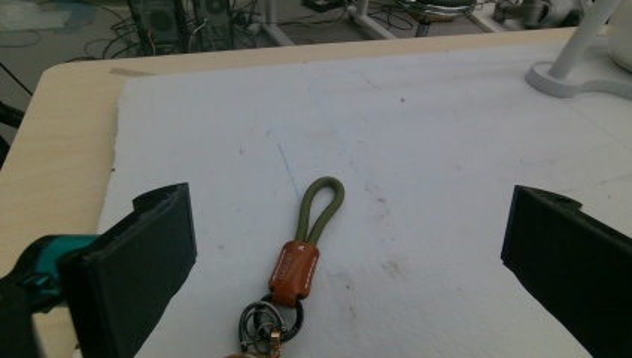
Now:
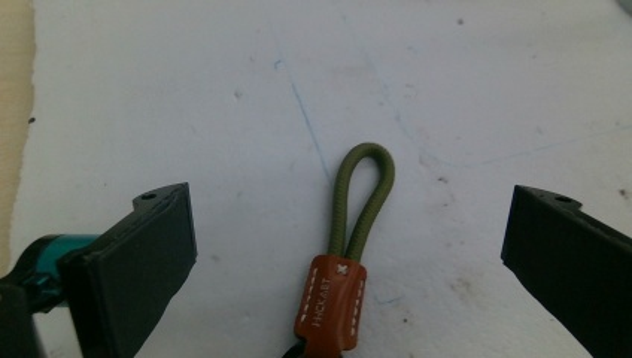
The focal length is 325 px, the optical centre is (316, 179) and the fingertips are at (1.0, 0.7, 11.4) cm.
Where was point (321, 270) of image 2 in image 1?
[288, 249]
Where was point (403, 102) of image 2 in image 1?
[355, 152]
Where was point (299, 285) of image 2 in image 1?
[275, 263]
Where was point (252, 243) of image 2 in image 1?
[245, 238]
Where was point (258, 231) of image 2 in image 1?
[249, 231]
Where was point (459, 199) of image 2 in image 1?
[393, 212]
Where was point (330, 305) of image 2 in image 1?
[291, 267]
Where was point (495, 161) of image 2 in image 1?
[422, 188]
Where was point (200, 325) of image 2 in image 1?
[207, 286]
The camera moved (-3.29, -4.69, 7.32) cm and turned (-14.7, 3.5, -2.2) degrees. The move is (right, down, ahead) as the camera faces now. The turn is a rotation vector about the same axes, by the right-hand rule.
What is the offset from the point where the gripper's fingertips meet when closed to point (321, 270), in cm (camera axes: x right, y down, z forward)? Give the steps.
Match in image 1: (288, 249)
Lens distortion: small
Without the rotation = (288, 249) rotated by (14.7, -3.5, 2.2) degrees = (268, 163)
Disparity in y = 163 − 270 = -107 px
Pixels from centre = 163 − 179 = -16 px
Depth = (focal length × move down − pixels from centre × move ahead) ÷ disparity = (325 × (-4.69) − (-16) × 7.32) ÷ (-107) = (-1524.25 − (-117.12)) ÷ (-107) = -1407.13 ÷ (-107) = 13.2 cm
Right of the camera = (x − centre x) × depth ÷ focal length = (321 − 316) × 13.2 ÷ 325 = 0.2 cm
Down from the camera = (y − centre y) × depth ÷ focal length = (270 − 179) × 13.2 ÷ 325 = 3.7 cm
From the fingertips = (right, down, depth) − fingertips = (0.2, 3.7, 13.2) − (1.0, 0.7, 11.4) = (-0.8, 3.0, 1.8) cm
Would closing now pinch that exact spot? no
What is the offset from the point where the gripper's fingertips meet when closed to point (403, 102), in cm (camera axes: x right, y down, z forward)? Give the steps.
Match in image 1: (355, 152)
Lens distortion: small
Without the rotation = (355, 152) rotated by (14.7, -3.5, 2.2) degrees = (339, 66)
Disparity in x = 339 − 403 = -64 px
Pixels from centre = 339 − 316 = 23 px
Depth = (focal length × move right − pixels from centre × move ahead) ÷ disparity = (325 × (-3.29) − 23 × 7.32) ÷ (-64) = (-1069.25 − 168.36) ÷ (-64) = -1237.61 ÷ (-64) = 19.3 cm
Right of the camera = (x − centre x) × depth ÷ focal length = (403 − 316) × 19.3 ÷ 325 = 5.2 cm
Down from the camera = (y − centre y) × depth ÷ focal length = (102 − 179) × 19.3 ÷ 325 = -4.6 cm
From the fingertips = (right, down, depth) − fingertips = (5.2, -4.6, 19.3) − (1.0, 0.7, 11.4) = (4.2, -5.3, 7.9) cm
Would closing now pinch that exact spot? no
